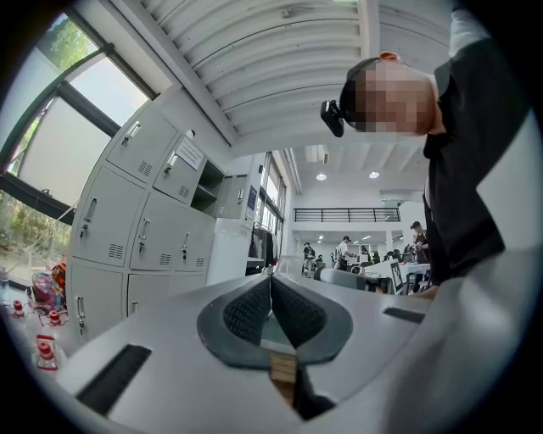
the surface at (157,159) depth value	0.58 m
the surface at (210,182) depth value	1.24 m
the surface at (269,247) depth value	2.67 m
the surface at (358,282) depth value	0.15 m
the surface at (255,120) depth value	1.65 m
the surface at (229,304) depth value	0.06 m
